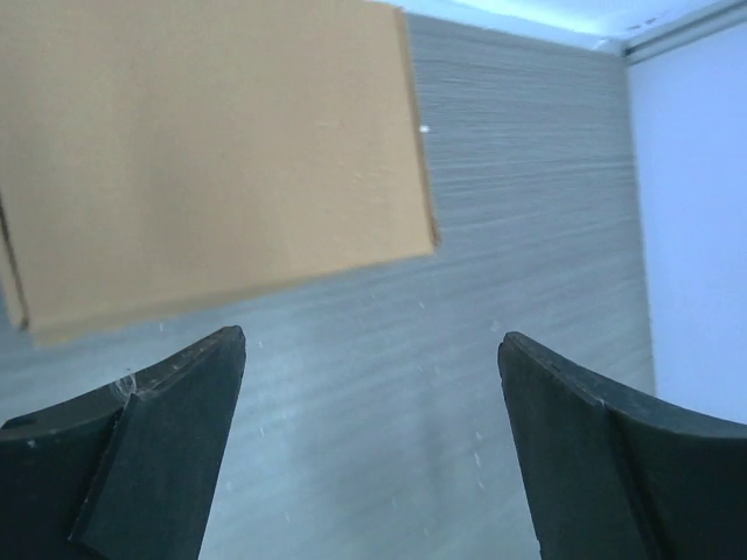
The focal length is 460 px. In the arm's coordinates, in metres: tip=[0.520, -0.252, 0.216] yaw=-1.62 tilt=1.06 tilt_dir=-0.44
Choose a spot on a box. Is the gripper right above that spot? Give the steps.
Box: pixel (206, 154)
Where the gripper would land: (206, 318)
Error right in the picture ≈ -0.021 m
Error up in the picture ≈ 0.091 m
Picture right, in the arm's axes = (cos(yaw), sin(yaw)) = (cos(-1.62), sin(-1.62)) = (-0.049, -0.999)
Picture up, in the arm's axes = (-sin(yaw), cos(yaw)) = (0.999, -0.049)
Move = error right × picture right + error up × picture up = -0.021 × (-0.049, -0.999) + 0.091 × (0.999, -0.049) = (0.092, 0.017) m
Target = tip + move = (0.520, -0.252) + (0.092, 0.017) = (0.612, -0.235) m
Length of the move = √(0.092² + 0.017²) = 0.094 m
Lined up (within 0.02 m)? 0.094 ≥ 0.02, so no
